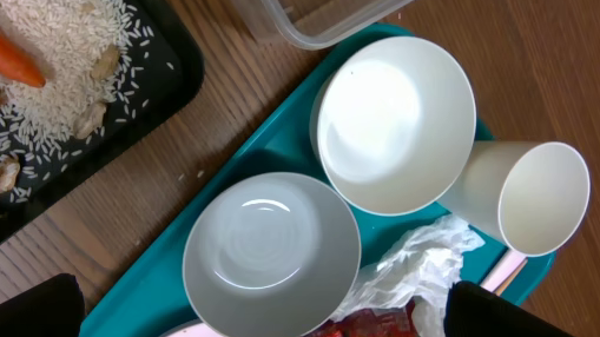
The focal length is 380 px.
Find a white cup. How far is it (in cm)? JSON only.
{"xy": [516, 193], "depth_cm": 29.0}
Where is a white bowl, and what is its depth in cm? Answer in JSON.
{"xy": [272, 248], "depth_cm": 29.4}
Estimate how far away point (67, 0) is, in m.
0.226
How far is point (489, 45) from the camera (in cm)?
31.7
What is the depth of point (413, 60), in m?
0.266
